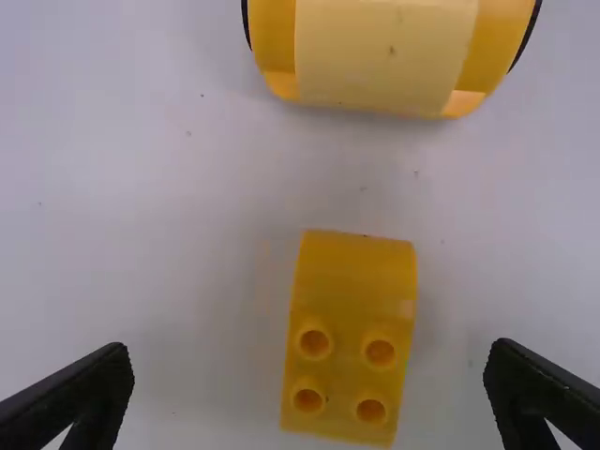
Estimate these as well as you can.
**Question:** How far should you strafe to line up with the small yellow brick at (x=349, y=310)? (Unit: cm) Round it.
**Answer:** 1 cm to the right

